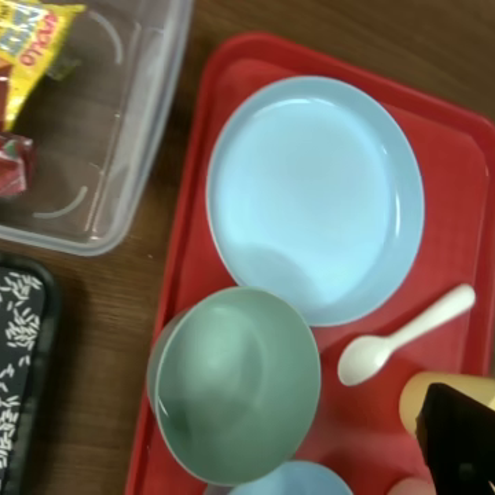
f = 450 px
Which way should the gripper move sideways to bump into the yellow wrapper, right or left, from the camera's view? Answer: Left.
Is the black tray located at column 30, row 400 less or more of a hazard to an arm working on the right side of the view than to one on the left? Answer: Less.
